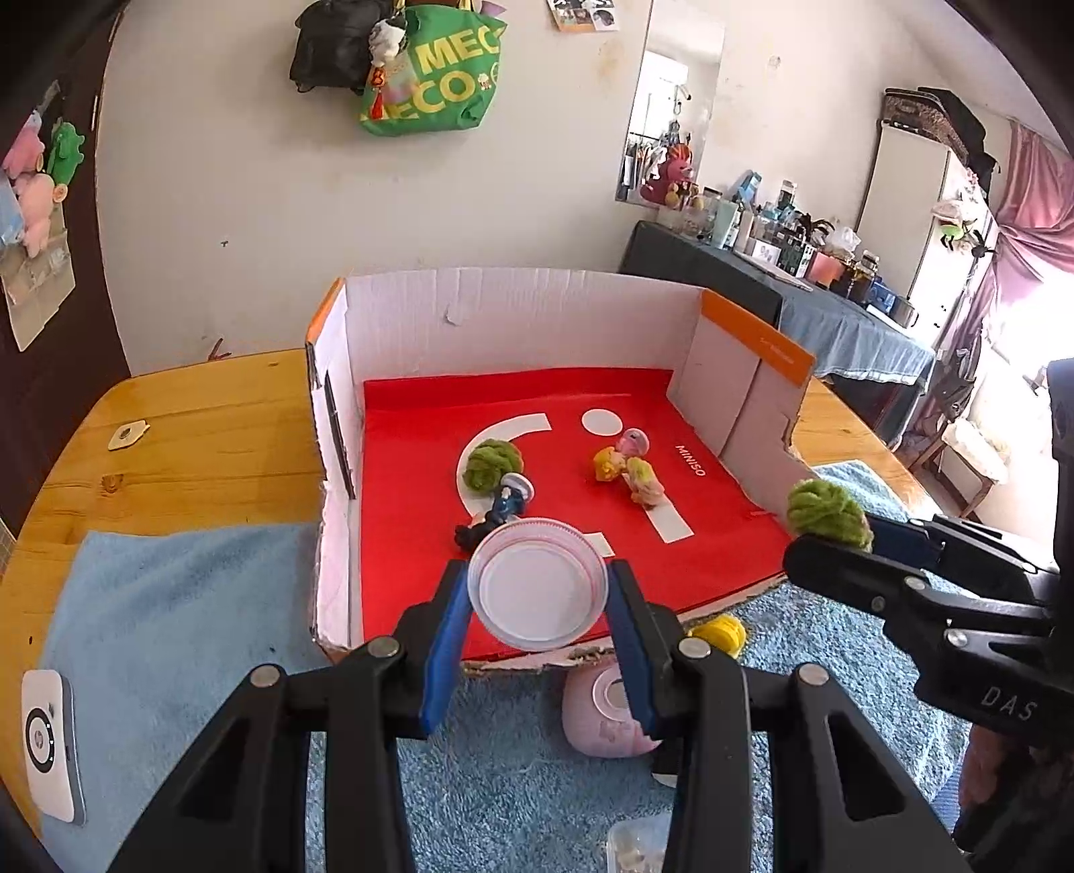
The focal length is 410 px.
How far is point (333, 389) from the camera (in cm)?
19.1
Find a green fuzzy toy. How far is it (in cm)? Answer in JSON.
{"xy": [491, 463], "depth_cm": 23.3}
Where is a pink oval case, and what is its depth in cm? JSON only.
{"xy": [601, 712], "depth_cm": 14.0}
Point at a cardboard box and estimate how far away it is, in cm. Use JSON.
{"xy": [537, 309], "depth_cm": 28.2}
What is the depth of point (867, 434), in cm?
40.8
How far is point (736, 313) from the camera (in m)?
0.265
